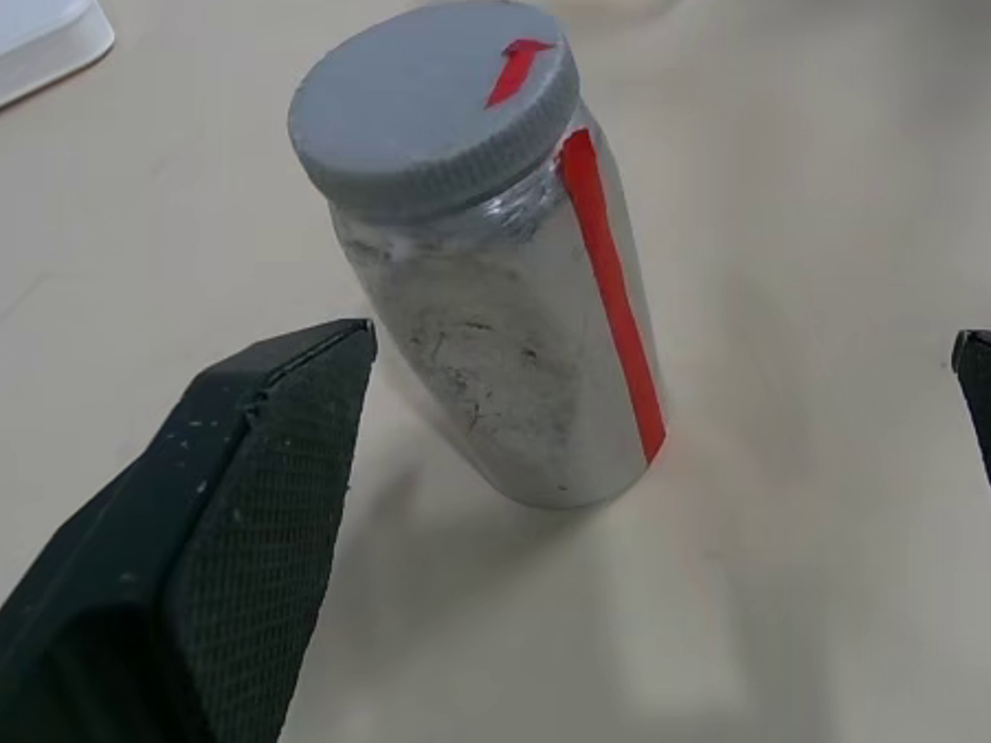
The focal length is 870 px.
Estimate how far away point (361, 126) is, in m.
0.130
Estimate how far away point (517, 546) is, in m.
0.194
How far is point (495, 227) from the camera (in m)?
0.132
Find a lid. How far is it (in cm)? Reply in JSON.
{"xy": [431, 106], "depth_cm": 13.0}
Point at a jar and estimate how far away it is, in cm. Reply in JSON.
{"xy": [521, 341], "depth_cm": 14.9}
